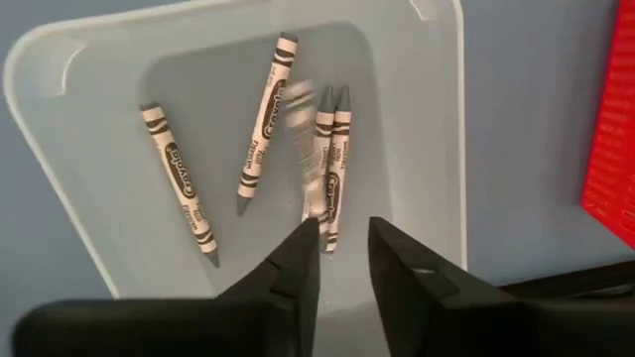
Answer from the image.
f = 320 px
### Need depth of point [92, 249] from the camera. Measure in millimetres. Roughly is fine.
about 172 millimetres

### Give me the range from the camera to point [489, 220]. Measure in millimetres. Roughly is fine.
about 200 millimetres

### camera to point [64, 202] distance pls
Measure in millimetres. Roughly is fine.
about 162 millimetres

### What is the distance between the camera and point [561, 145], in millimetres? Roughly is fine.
about 188 millimetres

